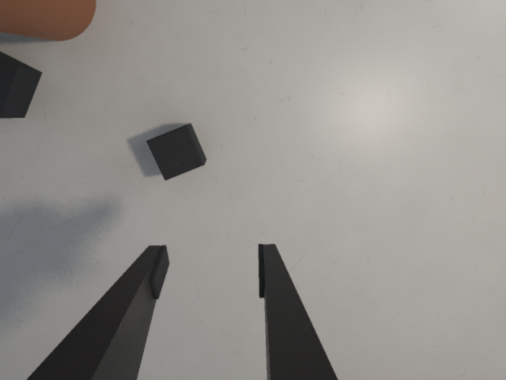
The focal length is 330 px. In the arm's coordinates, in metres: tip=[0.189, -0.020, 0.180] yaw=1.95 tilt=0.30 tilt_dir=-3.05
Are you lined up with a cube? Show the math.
Cube: pixel (177, 151)
Where the gripper would land: (218, 182)
Error right in the image ≈ -0.027 m
Error up in the image ≈ 0.030 m
Image right, in the arm's axes = (cos(yaw), sin(yaw)) = (cos(1.95), sin(1.95)) = (-0.370, 0.929)
Image up, in the arm's axes = (-sin(yaw), cos(yaw)) = (-0.929, -0.370)
Move = error right × image right + error up × image up = -0.027 × (-0.370, 0.929) + 0.030 × (-0.929, -0.370) = (-0.018, -0.036) m
New position = tip + move = (0.189, -0.020) + (-0.018, -0.036) = (0.171, -0.056) m
Distance to move = √((-0.018)² + (-0.036)²) = 0.040 m
Lined up (within 0.02 m)? 0.040 ≥ 0.02, so no
